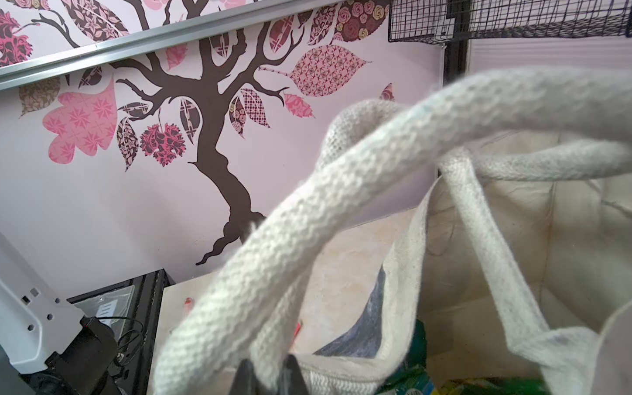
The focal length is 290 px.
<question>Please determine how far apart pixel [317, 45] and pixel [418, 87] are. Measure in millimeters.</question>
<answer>approx 254 mm</answer>
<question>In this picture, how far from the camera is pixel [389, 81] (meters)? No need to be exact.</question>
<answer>Estimated at 0.67 m.</answer>
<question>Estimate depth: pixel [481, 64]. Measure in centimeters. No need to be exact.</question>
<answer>67 cm from the camera.</answer>
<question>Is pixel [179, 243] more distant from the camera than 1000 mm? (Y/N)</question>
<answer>N</answer>
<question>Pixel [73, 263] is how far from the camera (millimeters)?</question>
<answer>Around 557 mm.</answer>
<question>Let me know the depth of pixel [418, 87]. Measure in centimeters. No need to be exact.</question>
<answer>70 cm.</answer>
